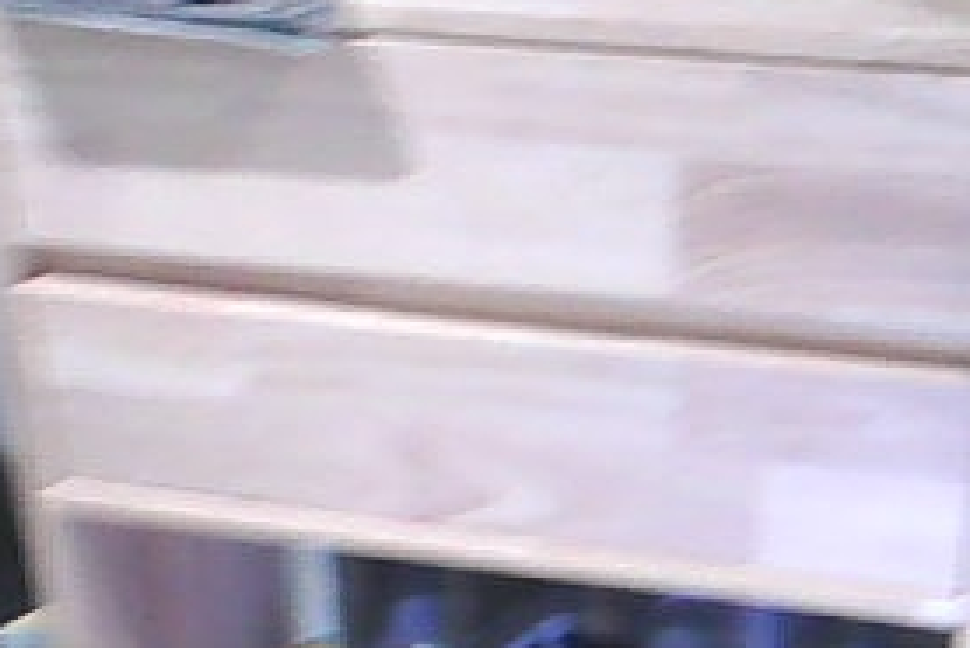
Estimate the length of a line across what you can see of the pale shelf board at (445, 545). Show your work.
Physical size ≈ 56.0 cm
Edge pixels: (40, 494), (964, 611)
Size in pixels = sqrt((964 - 40)^2 + (611 - 494)^2) = 931 px
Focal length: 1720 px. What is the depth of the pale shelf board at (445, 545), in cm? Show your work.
Distance from the camera = focal length * physical size / size in pixels = 1720 * 56.0 / 931 = 103.5 cm
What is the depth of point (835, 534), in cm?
94.6
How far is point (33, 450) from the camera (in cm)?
105.4
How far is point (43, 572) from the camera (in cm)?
109.4
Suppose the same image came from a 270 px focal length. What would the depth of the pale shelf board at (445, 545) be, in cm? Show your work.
Distance from the camera = focal length * physical size / size in pixels = 270 * 56.0 / 931 = 16.2 cm
